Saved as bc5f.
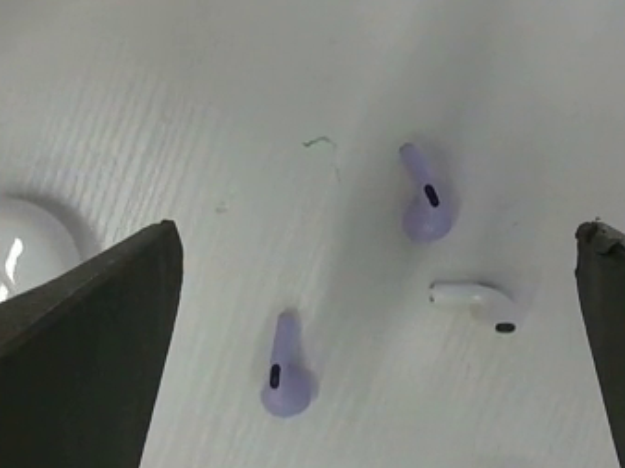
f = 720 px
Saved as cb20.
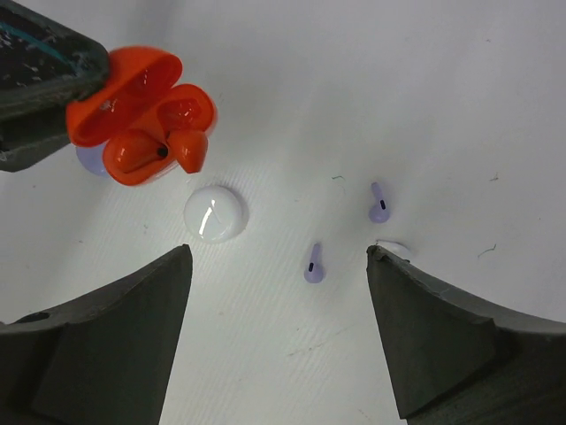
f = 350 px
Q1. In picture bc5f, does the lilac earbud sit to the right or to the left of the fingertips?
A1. Right.

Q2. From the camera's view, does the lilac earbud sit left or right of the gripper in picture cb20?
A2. Right.

